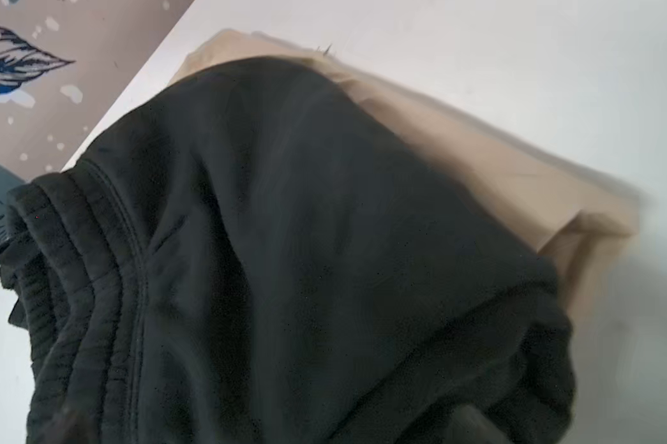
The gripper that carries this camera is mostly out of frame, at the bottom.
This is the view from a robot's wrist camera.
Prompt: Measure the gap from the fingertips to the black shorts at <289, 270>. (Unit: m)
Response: about 0.086 m

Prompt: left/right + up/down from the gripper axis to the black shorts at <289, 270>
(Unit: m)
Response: 0.010 m to the right; 0.024 m down

